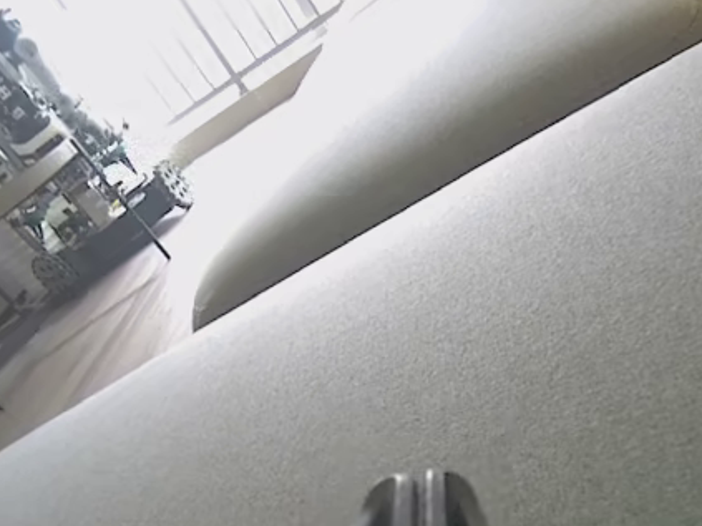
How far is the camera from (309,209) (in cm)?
76.8

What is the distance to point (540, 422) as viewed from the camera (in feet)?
0.826

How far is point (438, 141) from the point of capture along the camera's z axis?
28.25 inches

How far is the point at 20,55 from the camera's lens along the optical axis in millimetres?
3119

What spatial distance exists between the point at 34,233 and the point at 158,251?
2.140 ft

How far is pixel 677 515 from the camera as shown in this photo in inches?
7.77

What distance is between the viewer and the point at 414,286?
0.379 meters

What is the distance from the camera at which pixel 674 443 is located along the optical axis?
8.45 inches

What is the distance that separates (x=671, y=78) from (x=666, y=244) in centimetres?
14.8

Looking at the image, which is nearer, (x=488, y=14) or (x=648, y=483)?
(x=648, y=483)

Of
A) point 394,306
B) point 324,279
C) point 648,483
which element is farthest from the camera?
point 324,279

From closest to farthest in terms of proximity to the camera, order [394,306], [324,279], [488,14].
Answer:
[394,306] < [324,279] < [488,14]

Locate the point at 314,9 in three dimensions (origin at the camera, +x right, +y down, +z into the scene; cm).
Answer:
(-15.2, -113.6, 391.6)

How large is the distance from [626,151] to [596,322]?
115 millimetres

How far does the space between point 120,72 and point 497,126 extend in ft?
12.208

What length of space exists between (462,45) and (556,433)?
664mm

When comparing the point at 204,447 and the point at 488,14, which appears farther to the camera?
the point at 488,14

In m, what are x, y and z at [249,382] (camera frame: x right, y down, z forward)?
(-0.049, 0.059, 0.406)

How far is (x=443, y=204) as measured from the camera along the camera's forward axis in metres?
0.444

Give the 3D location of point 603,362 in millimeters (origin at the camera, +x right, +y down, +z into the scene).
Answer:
(80, 32, 255)

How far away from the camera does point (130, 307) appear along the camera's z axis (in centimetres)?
242.1

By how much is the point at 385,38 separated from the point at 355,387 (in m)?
0.888
